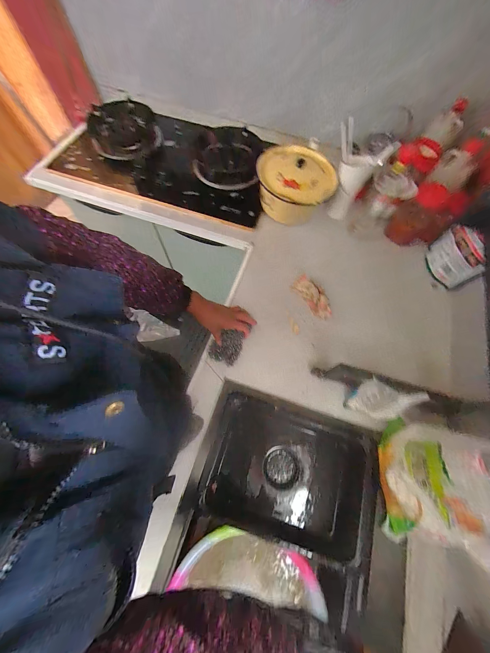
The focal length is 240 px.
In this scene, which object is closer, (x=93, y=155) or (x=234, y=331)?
(x=234, y=331)

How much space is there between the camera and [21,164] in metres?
1.366

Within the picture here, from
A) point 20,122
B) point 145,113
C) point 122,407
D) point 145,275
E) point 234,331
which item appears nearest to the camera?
point 122,407

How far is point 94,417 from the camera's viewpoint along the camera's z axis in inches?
6.14

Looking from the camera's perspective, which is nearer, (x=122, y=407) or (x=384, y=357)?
(x=122, y=407)

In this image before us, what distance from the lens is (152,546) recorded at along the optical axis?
1.277 feet

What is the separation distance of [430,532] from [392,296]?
1.682ft

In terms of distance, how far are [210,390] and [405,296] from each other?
57.8 centimetres

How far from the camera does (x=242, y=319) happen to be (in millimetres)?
559

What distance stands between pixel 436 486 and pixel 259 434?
0.352m

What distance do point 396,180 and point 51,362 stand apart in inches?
30.97

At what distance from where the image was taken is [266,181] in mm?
638

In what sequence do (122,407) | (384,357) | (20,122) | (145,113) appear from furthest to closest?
(20,122) → (145,113) → (384,357) → (122,407)

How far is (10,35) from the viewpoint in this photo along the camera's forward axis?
125.8 centimetres

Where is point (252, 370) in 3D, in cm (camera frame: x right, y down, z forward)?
(1.7, 10.8, 57.0)

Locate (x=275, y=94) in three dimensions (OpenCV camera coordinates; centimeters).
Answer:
(10.2, -77.2, 78.2)

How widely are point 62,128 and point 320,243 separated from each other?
197.4 centimetres

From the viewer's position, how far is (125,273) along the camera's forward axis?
14.35 inches

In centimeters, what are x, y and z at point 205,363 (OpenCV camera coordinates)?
(-9.4, 9.0, 56.7)

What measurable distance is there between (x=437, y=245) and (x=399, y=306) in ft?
0.664

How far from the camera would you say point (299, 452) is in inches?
23.81

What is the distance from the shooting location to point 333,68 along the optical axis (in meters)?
0.679

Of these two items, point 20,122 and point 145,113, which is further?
point 20,122
